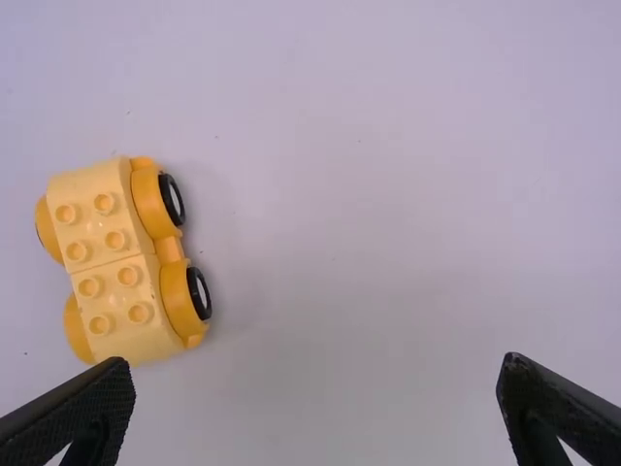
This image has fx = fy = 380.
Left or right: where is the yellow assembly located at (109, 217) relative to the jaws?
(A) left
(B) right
A
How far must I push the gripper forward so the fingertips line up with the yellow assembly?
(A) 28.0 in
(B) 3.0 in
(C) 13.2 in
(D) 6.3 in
B
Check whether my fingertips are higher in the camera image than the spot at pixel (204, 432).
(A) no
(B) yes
B
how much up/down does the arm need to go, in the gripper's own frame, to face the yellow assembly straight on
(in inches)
Up: 0.4 in
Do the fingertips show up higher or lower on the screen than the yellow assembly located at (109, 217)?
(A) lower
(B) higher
A
